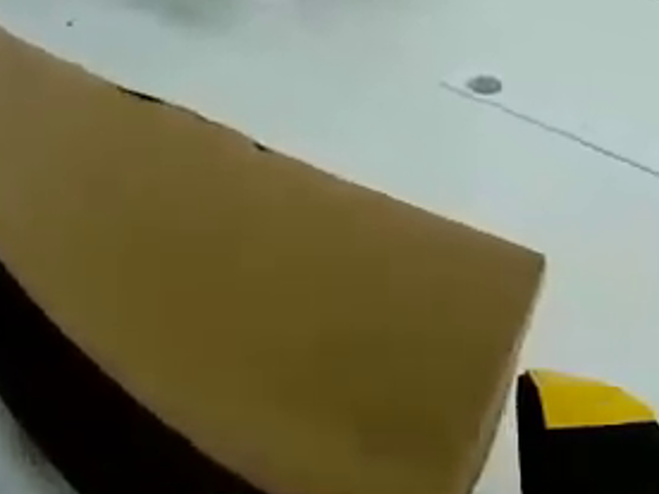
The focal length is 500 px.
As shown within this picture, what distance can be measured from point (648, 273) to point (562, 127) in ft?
0.623

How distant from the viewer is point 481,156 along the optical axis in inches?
16.47

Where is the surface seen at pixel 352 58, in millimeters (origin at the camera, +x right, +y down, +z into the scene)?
(21, -213, 547)

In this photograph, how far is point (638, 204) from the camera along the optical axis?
1.201 feet

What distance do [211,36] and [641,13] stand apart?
70.4 centimetres

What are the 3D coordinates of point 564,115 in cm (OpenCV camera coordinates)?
(23.5, -13.0, 45.6)

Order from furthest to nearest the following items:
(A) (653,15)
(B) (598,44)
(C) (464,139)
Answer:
(A) (653,15) → (B) (598,44) → (C) (464,139)

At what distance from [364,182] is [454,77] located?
0.658 ft

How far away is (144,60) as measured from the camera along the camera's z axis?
1.851 ft

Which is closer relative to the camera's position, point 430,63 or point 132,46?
point 430,63

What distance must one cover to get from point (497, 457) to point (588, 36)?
60.0 centimetres

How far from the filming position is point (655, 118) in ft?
1.481

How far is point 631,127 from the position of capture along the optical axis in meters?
0.440

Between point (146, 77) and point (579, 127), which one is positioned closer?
point (579, 127)

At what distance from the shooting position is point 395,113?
0.467 m

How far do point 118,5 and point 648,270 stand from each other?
2.661 feet

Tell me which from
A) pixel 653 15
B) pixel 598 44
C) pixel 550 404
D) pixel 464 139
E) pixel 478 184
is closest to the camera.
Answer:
pixel 550 404

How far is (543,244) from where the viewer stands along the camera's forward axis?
0.346 m

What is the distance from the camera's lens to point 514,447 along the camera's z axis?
0.249m

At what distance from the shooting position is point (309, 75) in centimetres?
52.5

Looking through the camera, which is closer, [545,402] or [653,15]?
[545,402]

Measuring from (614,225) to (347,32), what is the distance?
16.15 inches

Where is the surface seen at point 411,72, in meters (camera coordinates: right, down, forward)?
(0.087, -0.190, 0.523)
